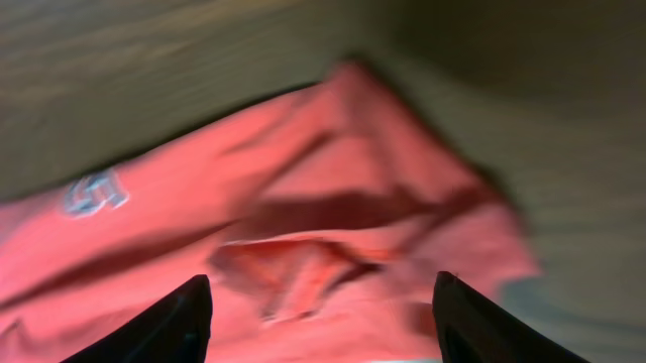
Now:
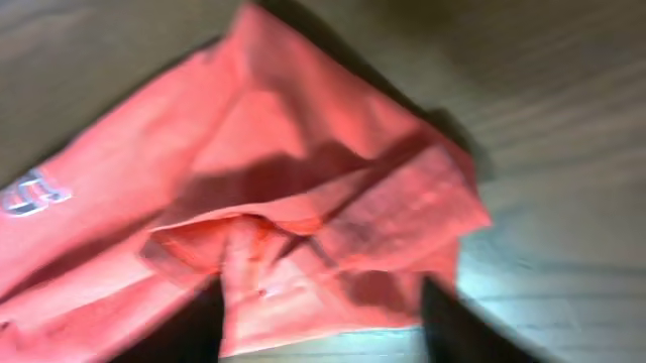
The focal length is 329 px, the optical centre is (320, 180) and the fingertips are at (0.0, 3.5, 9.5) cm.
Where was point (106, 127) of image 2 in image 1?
[185, 145]
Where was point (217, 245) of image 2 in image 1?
[285, 264]
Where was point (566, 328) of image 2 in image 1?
out of view
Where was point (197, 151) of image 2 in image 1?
[272, 178]
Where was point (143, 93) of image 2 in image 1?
[228, 121]
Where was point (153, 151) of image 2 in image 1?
[225, 173]
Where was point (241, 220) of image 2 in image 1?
[314, 244]
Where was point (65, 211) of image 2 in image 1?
[118, 216]
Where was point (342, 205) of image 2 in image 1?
[411, 241]
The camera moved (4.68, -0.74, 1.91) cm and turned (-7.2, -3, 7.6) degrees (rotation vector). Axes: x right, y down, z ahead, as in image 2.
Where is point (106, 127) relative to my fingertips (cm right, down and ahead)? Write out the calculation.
Match in image 1: (185, 145)
Lens distortion: small
Corrected for the turn = (185, 145) rotated by (7.2, 3, -7.6) degrees = (196, 121)
Parallax in x = 196 − 106 = 90 px
Pixels from centre = 196 − 320 = -124 px
Depth = (focal length × move right − pixels from centre × move ahead) ÷ parallax = (329 × 4.68 − (-124) × 1.91) ÷ 90 = (1539.72 − (-236.84)) ÷ 90 = 1776.56 ÷ 90 = 19.7 cm
Right of the camera = (x − centre x) × depth ÷ focal length = (106 − 320) × 19.7 ÷ 329 = -12.8 cm
Down from the camera = (y − centre y) × depth ÷ focal length = (127 − 180) × 19.7 ÷ 329 = -3.2 cm
Offset = (right, down, depth) − fingertips = (-12.8, -3.2, 19.7) − (0.0, 3.5, 9.5) = (-12.8, -6.7, 10.2) cm
Between the fingers? no
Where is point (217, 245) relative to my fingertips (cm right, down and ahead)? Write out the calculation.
Match in image 1: (285, 264)
Lens distortion: small
Corrected for the turn = (285, 264) rotated by (7.2, 3, -7.6) degrees = (311, 224)
Parallax in x = 311 − 217 = 94 px
Pixels from centre = 311 − 320 = -9 px
Depth = (focal length × move right − pixels from centre × move ahead) ÷ parallax = (329 × 4.68 − (-9) × 1.91) ÷ 94 = (1539.72 − (-17.19)) ÷ 94 = 1556.91 ÷ 94 = 16.6 cm
Right of the camera = (x − centre x) × depth ÷ focal length = (217 − 320) × 16.6 ÷ 329 = -5.2 cm
Down from the camera = (y − centre y) × depth ÷ focal length = (245 − 180) × 16.6 ÷ 329 = 3.3 cm
Offset = (right, down, depth) − fingertips = (-5.2, 3.3, 16.6) − (0.0, 3.5, 9.5) = (-5.2, -0.2, 7.1) cm
Between the fingers? no
